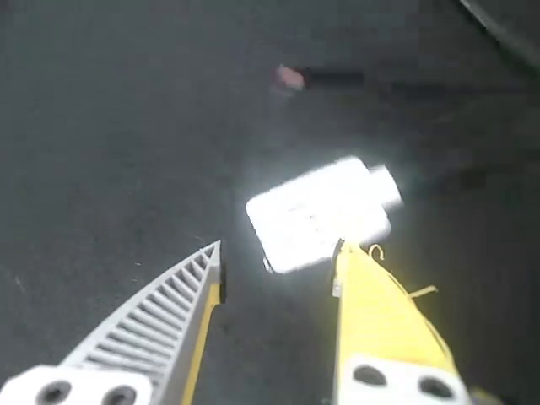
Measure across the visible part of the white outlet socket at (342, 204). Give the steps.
True size ≈ 6.1 cm
Edges: (258, 237), (396, 184)
Apparent size = √((396 - 258)² + (237 - 184)²) = 148 px
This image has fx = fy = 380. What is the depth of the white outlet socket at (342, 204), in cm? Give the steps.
Distance from the camera = focal length · true size / apparent size = 380 · 6.1 / 148 = 15.7 cm
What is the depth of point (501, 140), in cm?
14.0
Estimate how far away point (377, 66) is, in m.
0.145
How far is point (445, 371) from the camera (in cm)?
7.3
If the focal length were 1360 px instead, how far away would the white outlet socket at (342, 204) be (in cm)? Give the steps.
Distance from the camera = focal length · true size / apparent size = 1360 · 6.1 / 148 = 56.1 cm
